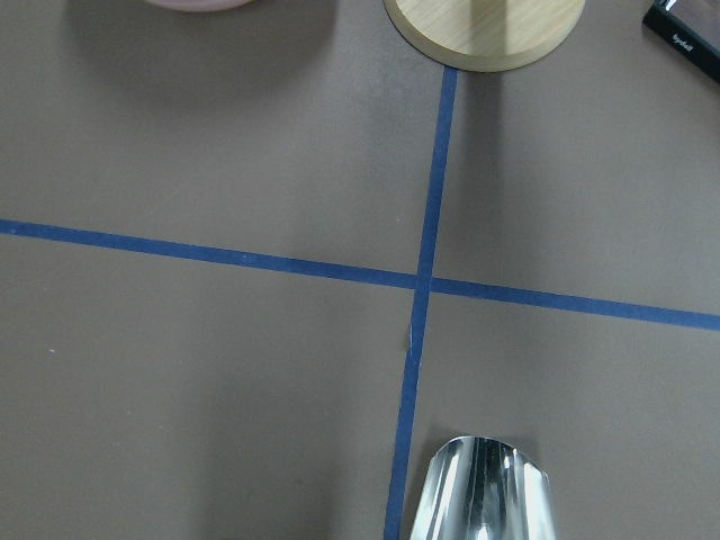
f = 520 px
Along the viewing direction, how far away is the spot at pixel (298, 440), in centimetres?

34.1

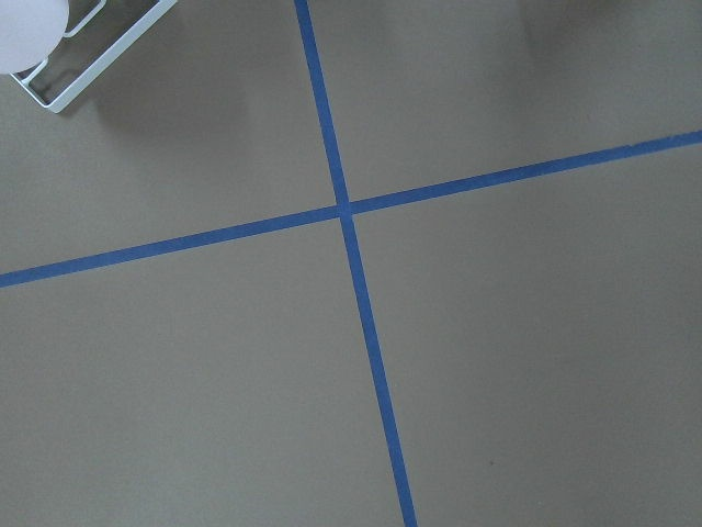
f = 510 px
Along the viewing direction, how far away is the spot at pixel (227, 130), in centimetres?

39.5

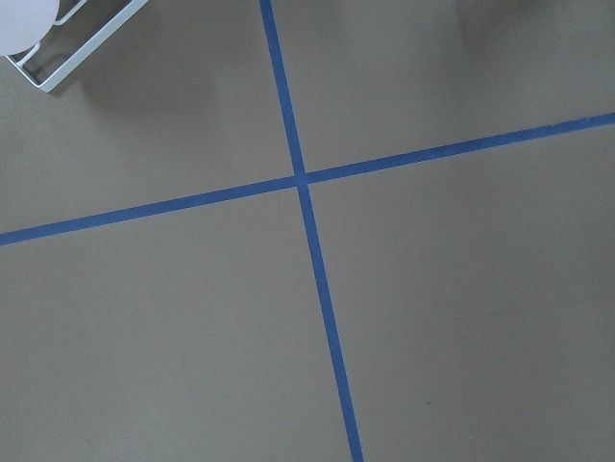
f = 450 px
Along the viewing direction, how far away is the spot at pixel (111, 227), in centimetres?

39.1

